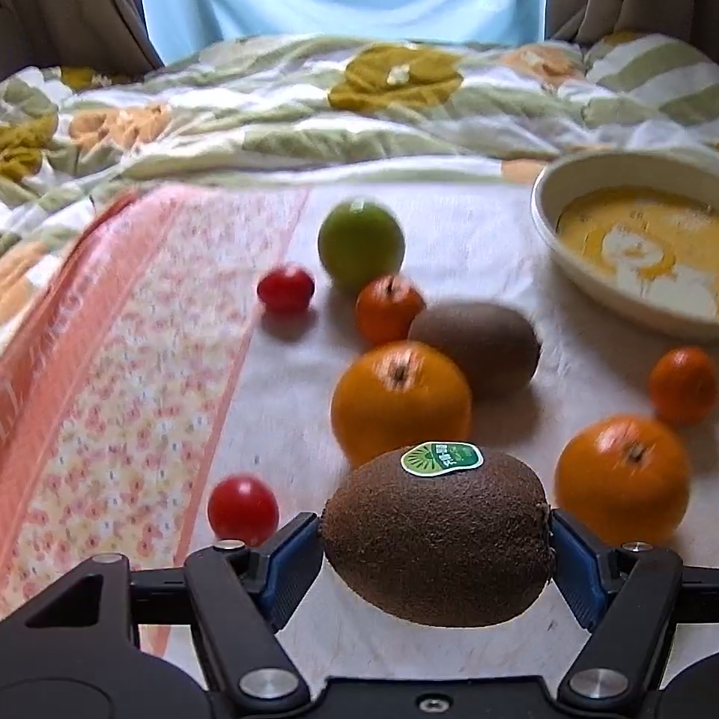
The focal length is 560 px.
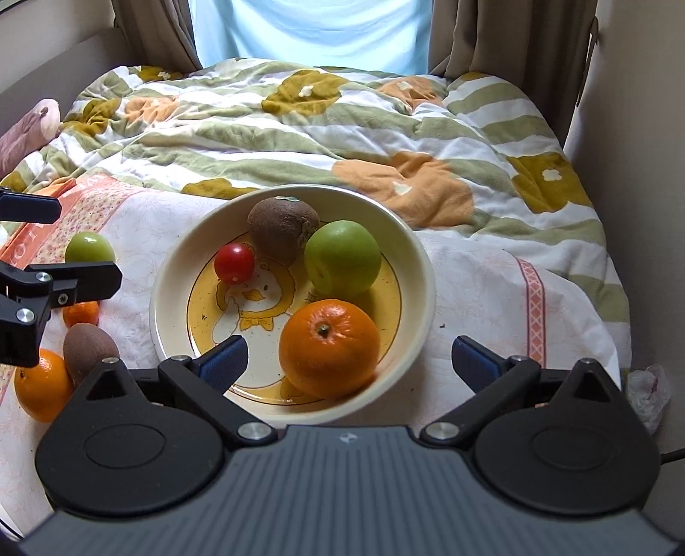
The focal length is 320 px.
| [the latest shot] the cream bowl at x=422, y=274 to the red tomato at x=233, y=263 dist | 5.3 inches. |
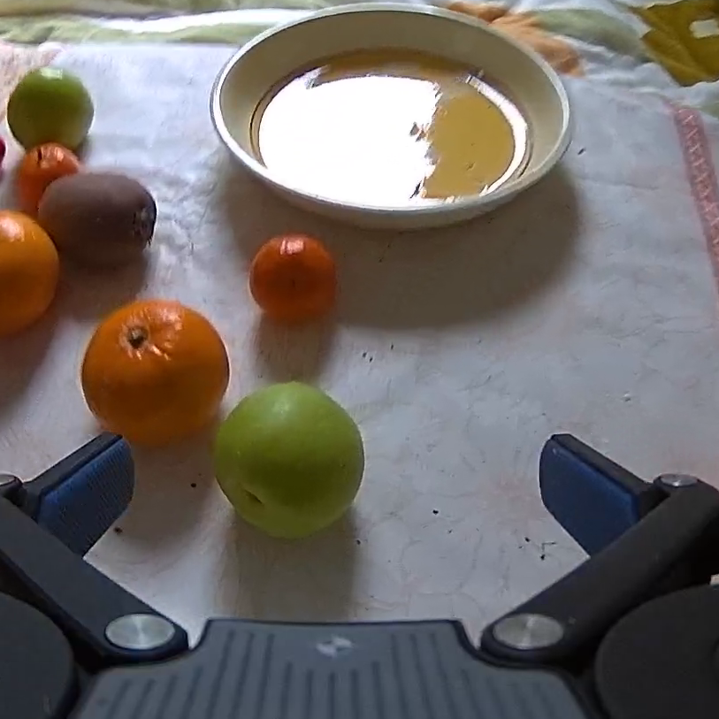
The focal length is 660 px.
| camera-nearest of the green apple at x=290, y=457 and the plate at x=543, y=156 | The green apple. |
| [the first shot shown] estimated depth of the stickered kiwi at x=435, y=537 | 4.8 inches. |
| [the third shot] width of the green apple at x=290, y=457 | 2.0 inches. |
